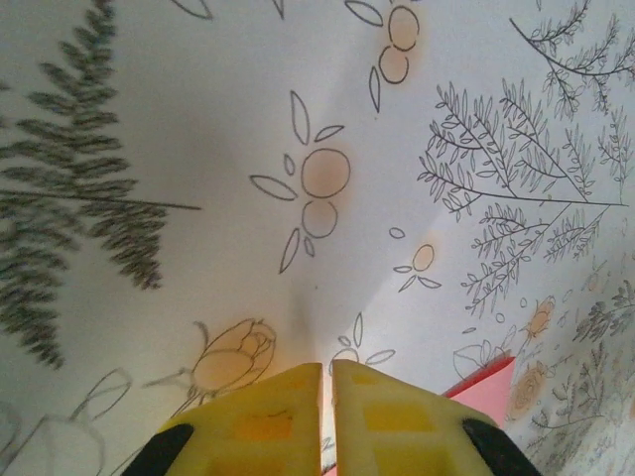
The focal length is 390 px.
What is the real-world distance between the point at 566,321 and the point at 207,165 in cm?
18.6

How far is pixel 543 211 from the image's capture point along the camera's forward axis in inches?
5.62

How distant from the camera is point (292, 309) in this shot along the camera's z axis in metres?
0.089

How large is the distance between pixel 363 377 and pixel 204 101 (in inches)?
2.43

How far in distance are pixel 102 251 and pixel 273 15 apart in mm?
51

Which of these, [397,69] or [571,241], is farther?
[571,241]

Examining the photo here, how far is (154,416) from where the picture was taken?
76mm

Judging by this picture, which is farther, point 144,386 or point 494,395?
point 494,395

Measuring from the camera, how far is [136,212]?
0.213ft

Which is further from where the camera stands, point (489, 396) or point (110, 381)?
point (489, 396)

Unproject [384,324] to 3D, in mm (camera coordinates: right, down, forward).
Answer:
(18, 24, 108)

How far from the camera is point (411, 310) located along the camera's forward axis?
114 millimetres

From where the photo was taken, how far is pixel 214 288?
77 mm

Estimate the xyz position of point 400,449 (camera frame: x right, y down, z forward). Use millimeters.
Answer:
(12, 32, 58)

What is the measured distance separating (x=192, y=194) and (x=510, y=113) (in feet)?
0.321

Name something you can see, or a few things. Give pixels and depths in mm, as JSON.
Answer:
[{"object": "paper", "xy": [488, 385], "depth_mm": 152}]

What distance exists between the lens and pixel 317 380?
8.0 centimetres

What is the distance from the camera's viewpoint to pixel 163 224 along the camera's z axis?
0.223 ft
